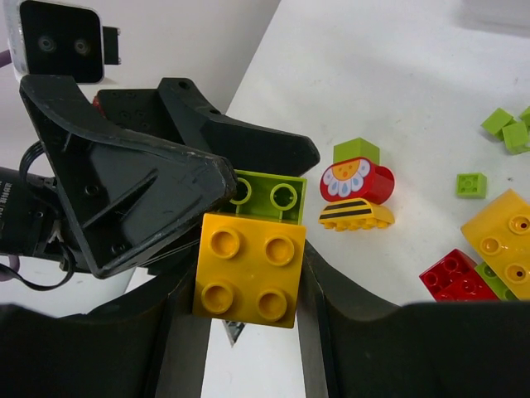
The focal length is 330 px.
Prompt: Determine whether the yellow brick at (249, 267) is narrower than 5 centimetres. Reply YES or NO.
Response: YES

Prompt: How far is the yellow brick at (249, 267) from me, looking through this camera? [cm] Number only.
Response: 10.2

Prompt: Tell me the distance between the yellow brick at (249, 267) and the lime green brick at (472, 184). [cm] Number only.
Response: 20.1

